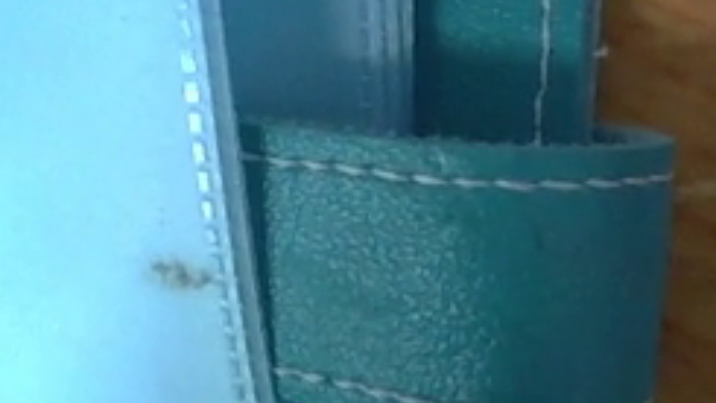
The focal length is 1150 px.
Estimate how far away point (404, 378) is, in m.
0.08
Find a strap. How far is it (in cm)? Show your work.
Pixel: (460, 287)
Edges: (263, 283), (658, 292)
Size in the image = sqrt((658 - 263)^2 + (292 - 283)^2) = 395 px
True size ≈ 2.8 cm
Depth = focal length * true size / size in the image = 1150 * 2.8 / 395 = 8.2 cm
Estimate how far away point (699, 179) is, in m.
0.09
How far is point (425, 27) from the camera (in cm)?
8.8
